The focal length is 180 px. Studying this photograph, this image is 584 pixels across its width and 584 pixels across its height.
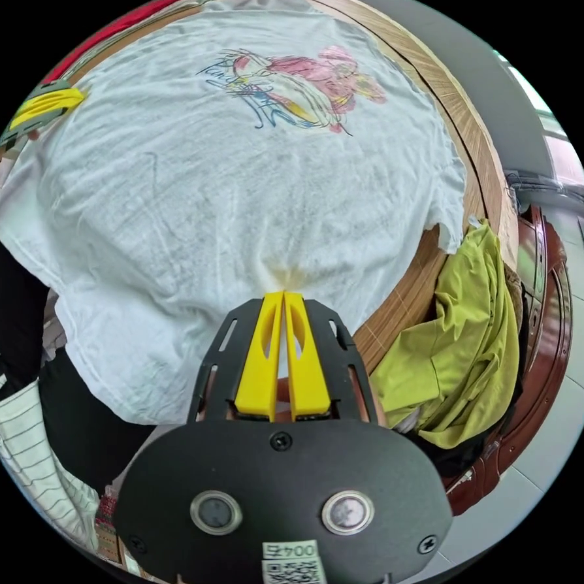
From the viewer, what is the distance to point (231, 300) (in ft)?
0.619

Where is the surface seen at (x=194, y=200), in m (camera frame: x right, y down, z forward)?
(-0.097, -0.093, 0.157)

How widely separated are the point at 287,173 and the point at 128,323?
9.53 inches

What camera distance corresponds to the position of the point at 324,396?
0.061 metres

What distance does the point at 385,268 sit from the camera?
0.869 feet

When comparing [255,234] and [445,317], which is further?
[445,317]

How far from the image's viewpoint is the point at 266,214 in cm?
18.7

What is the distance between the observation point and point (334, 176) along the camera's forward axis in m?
0.206

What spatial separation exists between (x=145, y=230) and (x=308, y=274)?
18.8cm

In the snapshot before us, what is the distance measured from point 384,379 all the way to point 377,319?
0.407 ft

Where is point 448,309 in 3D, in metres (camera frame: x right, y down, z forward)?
(0.313, 0.029, 0.286)

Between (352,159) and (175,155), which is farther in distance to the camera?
(352,159)

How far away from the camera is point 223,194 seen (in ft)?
0.545

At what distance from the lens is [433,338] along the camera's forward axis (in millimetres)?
284

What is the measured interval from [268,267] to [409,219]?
0.260 metres

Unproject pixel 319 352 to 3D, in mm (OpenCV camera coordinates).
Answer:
(12, 27, 78)

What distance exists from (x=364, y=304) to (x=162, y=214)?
281 millimetres

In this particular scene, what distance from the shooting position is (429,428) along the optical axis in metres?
0.356

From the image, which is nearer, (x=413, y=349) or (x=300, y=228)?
(x=300, y=228)

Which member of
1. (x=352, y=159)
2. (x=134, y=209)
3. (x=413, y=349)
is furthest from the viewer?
(x=413, y=349)

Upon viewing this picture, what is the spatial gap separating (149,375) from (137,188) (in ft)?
0.667

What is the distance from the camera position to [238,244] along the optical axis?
18.3cm

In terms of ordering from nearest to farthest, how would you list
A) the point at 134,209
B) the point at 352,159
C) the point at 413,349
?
the point at 134,209 < the point at 352,159 < the point at 413,349
